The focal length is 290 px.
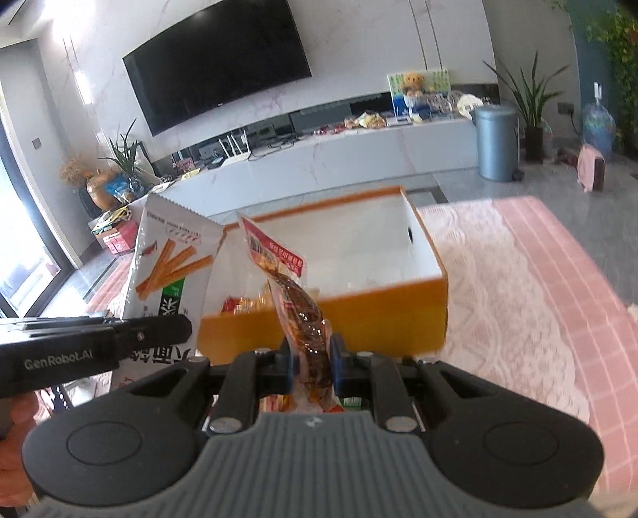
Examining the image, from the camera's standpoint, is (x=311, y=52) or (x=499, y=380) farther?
(x=311, y=52)

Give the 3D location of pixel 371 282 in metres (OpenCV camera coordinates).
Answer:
(0.084, 0.022, 0.449)

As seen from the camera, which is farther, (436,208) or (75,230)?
(75,230)

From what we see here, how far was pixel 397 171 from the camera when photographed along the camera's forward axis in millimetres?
1675

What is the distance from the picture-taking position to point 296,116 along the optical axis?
1798mm

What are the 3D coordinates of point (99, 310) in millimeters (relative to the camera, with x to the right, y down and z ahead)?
(-573, 112, 635)

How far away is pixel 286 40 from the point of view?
134.9 cm

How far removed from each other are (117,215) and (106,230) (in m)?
0.17

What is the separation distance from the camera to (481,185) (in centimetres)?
139.3

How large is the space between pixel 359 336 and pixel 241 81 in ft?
5.91

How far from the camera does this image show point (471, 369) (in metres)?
0.30

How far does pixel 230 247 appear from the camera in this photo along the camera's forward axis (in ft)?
1.59

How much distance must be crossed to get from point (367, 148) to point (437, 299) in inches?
60.01

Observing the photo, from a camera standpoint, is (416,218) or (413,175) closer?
(416,218)

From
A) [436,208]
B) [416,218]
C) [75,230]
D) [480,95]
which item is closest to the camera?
[416,218]

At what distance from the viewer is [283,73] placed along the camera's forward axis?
4.895 ft

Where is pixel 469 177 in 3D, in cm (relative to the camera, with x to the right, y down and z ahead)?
(87.9, -51.6, 149.2)

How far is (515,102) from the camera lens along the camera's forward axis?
4.669ft

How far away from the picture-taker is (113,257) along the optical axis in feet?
6.87

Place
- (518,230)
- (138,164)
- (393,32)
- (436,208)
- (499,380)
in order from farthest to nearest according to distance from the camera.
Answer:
(138,164), (393,32), (436,208), (518,230), (499,380)

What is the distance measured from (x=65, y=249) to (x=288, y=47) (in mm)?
2557

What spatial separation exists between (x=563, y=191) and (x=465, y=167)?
63.0 cm

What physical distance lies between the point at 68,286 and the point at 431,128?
10.127ft
